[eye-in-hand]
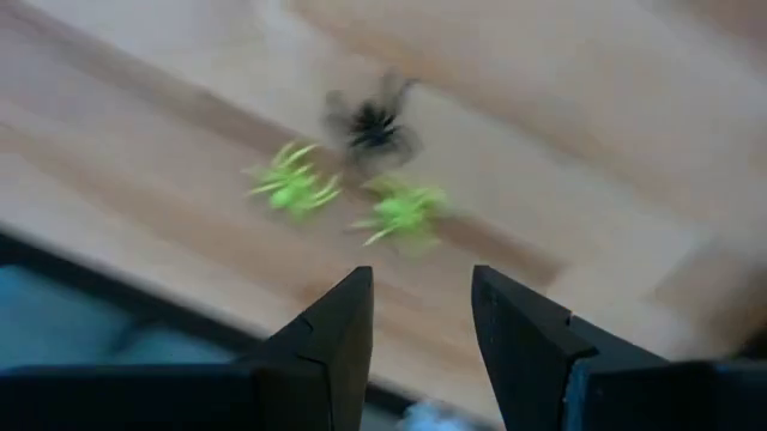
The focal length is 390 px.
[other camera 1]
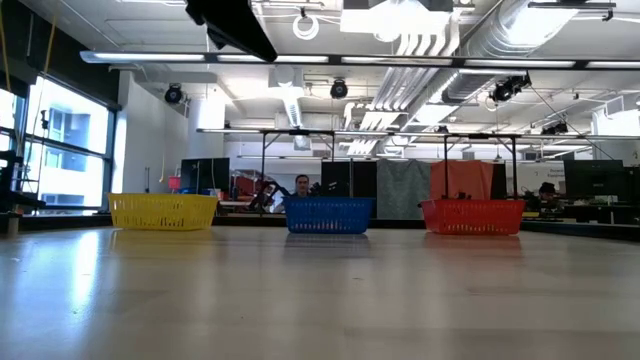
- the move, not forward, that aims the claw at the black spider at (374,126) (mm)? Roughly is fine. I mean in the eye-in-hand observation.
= 17 to the left, 37 up
